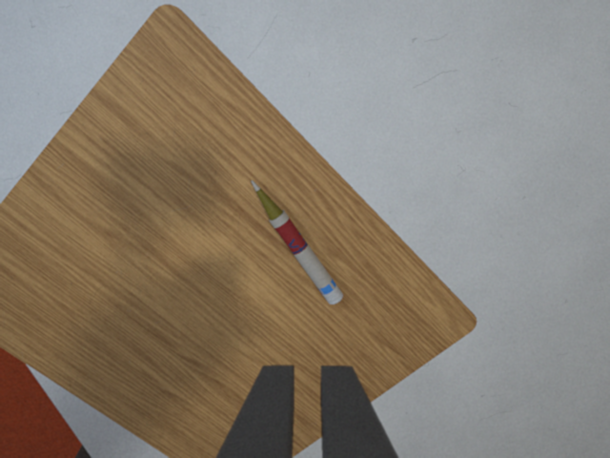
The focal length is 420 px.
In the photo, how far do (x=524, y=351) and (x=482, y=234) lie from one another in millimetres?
138

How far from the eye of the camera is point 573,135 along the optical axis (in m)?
0.328

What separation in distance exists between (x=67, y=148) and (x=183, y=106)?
101 millimetres

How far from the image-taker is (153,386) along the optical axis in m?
0.423

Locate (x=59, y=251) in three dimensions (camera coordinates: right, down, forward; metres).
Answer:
(-0.214, 0.020, 0.365)

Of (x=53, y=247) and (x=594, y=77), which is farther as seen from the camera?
(x=53, y=247)

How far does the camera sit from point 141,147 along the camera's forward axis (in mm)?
331

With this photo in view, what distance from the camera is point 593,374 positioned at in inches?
16.47

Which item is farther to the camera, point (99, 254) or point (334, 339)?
point (334, 339)

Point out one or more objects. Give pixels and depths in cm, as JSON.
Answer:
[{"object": "marker", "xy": [299, 248], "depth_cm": 34.8}]

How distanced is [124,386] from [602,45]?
0.509 metres

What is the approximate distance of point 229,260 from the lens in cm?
36.9

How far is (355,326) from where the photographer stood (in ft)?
1.298

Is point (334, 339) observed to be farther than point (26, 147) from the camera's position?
Yes

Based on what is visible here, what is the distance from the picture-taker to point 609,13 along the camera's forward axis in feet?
0.971

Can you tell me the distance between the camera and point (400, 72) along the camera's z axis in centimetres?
31.1

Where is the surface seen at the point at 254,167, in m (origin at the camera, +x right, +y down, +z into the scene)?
(-0.040, -0.050, 0.337)

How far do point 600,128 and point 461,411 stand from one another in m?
0.298
